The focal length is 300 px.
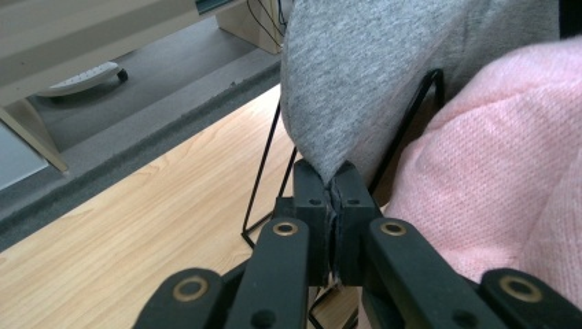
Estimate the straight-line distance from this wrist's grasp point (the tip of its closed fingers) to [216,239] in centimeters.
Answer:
20.7

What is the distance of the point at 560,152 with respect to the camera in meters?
0.090

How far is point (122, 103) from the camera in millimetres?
1456

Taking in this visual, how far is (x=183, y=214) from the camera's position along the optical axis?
1.023 feet

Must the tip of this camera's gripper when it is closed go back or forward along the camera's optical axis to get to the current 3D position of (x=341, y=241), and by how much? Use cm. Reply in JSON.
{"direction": "back", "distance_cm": 3.2}

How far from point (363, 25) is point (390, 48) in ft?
0.035

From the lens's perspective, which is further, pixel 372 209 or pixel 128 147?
pixel 128 147

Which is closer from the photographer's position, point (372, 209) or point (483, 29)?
point (372, 209)

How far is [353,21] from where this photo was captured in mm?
86

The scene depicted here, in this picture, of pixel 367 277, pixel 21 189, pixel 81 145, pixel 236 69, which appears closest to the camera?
pixel 367 277

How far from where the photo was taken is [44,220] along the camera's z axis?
1.049 meters

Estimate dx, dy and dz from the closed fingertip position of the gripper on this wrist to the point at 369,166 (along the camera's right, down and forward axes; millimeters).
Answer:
(23, -6, 13)

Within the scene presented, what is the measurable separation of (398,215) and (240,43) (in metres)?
1.815

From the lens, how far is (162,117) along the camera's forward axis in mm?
1356

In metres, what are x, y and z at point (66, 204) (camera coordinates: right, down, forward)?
(-0.825, 0.152, 1.086)

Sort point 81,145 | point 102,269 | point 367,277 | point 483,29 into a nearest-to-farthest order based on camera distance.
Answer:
point 367,277, point 483,29, point 102,269, point 81,145

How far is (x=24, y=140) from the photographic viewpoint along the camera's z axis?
40.98 inches

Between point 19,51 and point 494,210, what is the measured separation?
130.0cm

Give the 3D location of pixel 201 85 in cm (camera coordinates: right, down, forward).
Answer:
(-44.8, -39.4, 149.0)

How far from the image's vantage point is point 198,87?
148.6cm

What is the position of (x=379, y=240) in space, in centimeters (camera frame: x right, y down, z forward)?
(2.0, 1.7, 6.6)

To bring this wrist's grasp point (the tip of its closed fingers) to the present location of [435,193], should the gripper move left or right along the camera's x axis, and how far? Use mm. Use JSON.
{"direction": "right", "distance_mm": 44}

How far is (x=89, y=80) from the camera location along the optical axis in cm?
144.5

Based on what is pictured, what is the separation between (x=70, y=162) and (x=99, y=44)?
50.6 centimetres

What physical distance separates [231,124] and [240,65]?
50.96 inches

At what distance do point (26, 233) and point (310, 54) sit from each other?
1.333 meters

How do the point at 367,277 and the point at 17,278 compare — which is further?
the point at 17,278
